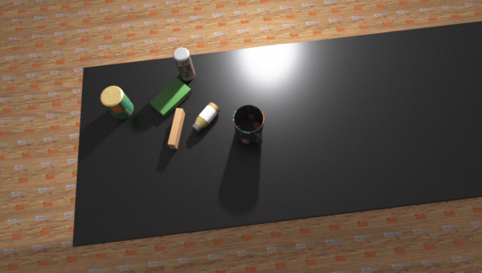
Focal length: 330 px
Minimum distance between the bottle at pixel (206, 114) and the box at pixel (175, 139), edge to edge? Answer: 39 mm
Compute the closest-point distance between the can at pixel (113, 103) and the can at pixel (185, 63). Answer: 197 mm
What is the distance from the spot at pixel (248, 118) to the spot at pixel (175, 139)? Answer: 256 mm
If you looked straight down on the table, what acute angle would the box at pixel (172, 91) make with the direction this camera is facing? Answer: 47°
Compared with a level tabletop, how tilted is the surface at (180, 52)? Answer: 0°
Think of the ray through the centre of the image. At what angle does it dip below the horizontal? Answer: 69°
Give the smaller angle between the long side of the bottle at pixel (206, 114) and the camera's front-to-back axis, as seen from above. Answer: 43°
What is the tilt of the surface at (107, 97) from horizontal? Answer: 0°
